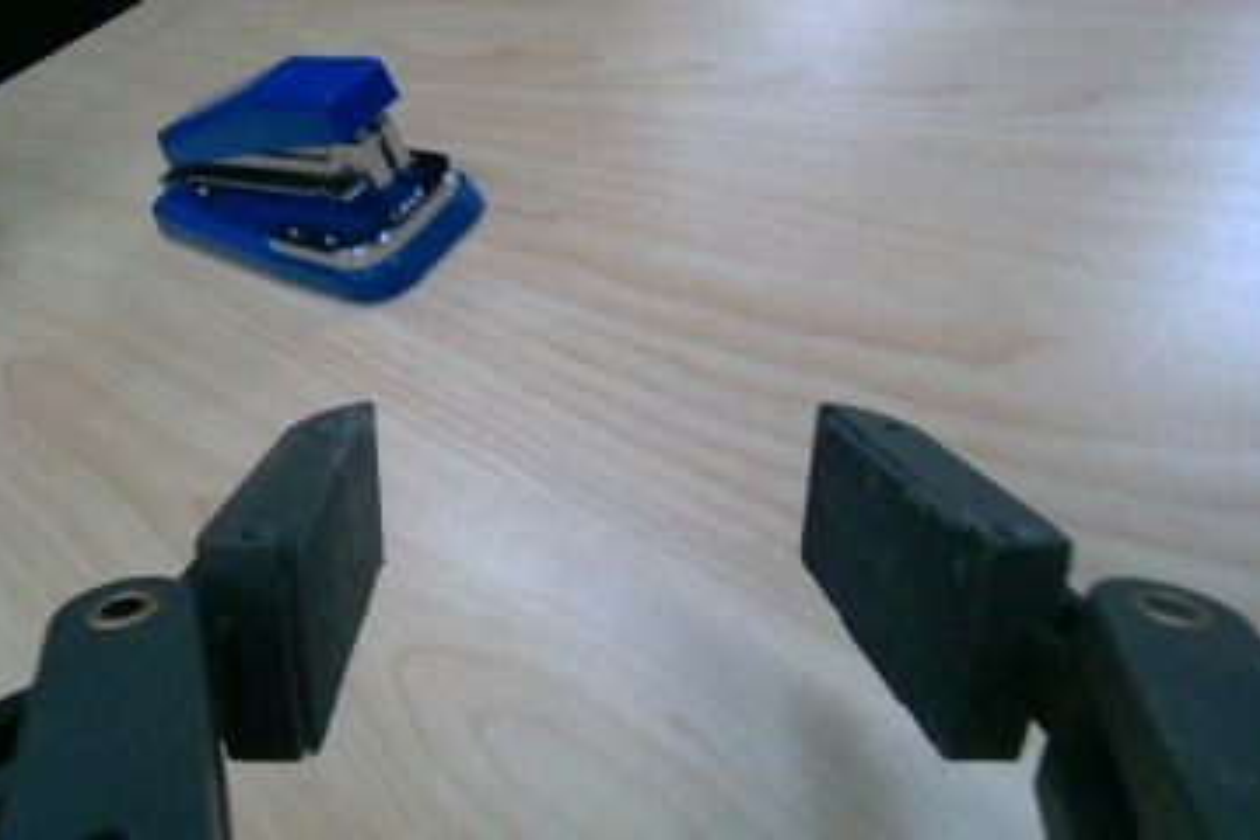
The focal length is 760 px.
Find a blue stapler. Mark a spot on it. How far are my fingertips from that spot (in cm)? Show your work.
Where the fingertips would meet: at (594, 463), depth ≈ 11.2 cm
Blue stapler: at (302, 194), depth ≈ 23.6 cm
Forward = object depth - fingertip depth = 23.6 - 11.2 = 12.4 cm
Right of the fingertips ≈ -8.1 cm
Down from the fingertips ≈ -7.6 cm
Total distance = sqrt(forward^2 + right^2 + down^2) = sqrt(12.4^2 + (-8.1)^2 + (-7.6)^2) = 16.6 cm
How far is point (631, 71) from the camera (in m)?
0.285
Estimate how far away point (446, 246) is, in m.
0.236
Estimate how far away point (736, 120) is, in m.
0.245
